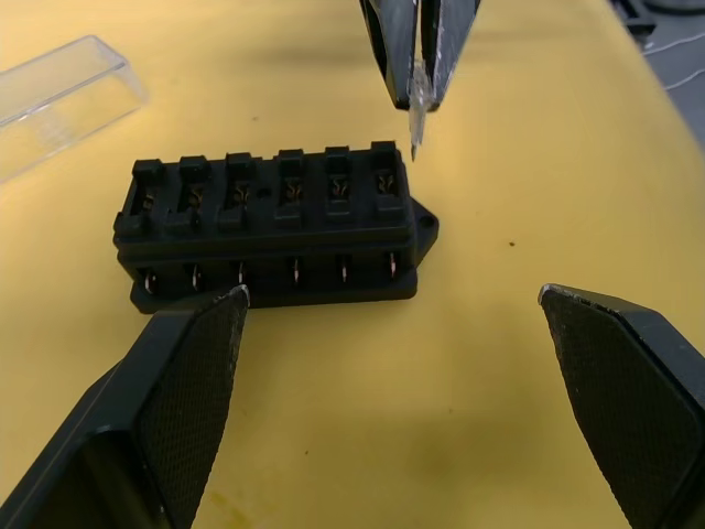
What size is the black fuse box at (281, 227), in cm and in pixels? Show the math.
True size ≈ 10.2 cm
Endpoints: (113, 239), (435, 217)
Size in pixels = sqrt((435 - 113)^2 + (239 - 217)^2) = 323 px
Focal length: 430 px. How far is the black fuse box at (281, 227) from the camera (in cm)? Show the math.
Depth = focal length * true size / size in pixels = 430 * 10.2 / 323 = 13.6 cm
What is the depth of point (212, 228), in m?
0.128
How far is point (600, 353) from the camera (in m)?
0.077
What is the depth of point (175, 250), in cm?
12.8
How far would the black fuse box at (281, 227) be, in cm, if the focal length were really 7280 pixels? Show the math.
Depth = focal length * true size / size in pixels = 7280 * 10.2 / 323 = 229.9 cm
